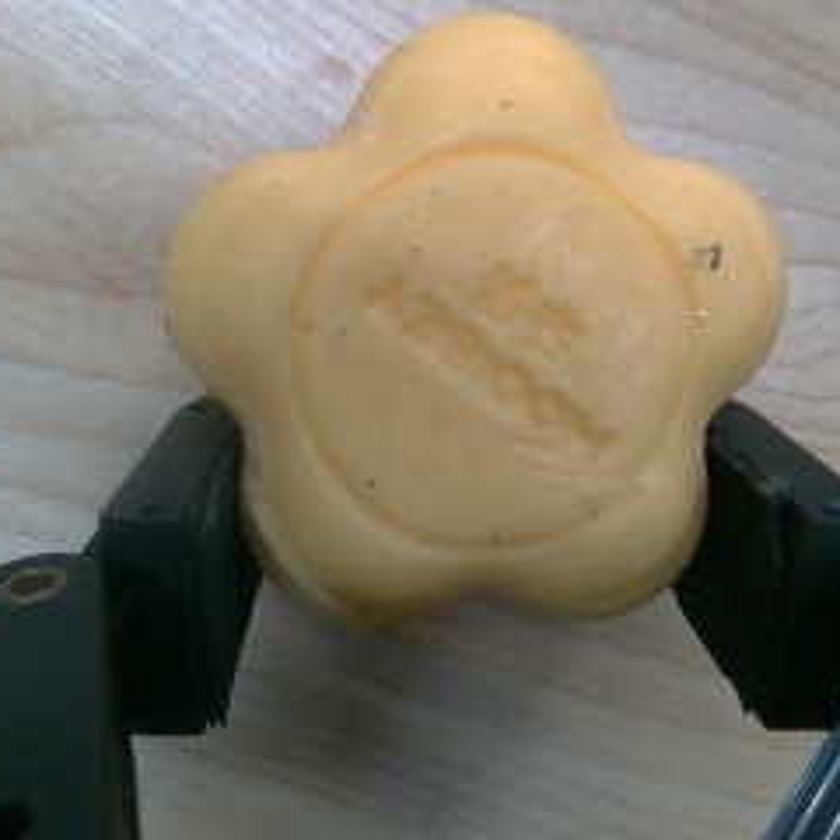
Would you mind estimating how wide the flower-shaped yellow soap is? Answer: 5.9 cm
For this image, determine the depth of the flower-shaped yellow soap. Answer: 6.6 cm
